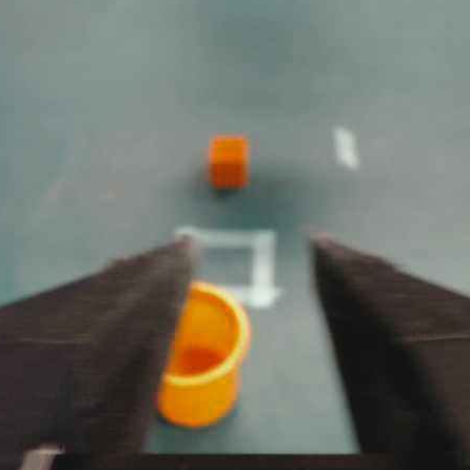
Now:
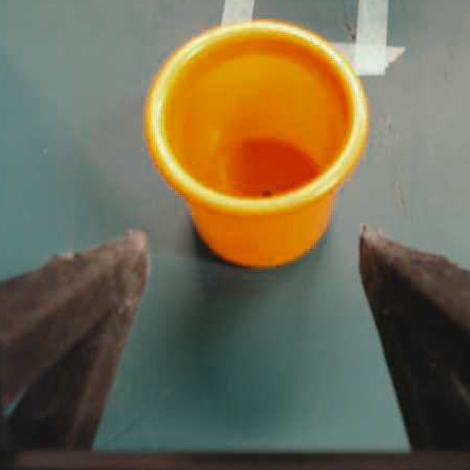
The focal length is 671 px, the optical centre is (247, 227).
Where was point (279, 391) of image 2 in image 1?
out of view
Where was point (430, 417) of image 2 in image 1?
on the gripper
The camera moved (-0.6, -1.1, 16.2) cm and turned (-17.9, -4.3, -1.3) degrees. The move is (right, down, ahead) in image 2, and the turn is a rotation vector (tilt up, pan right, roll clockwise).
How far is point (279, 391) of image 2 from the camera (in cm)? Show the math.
Match in image 1: out of view, so can't triangulate
Depth by eye ≈ 17.7 cm
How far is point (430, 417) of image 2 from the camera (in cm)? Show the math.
Match in image 1: it moves with the camera, so can't triangulate
Depth by eye ≈ 11.4 cm
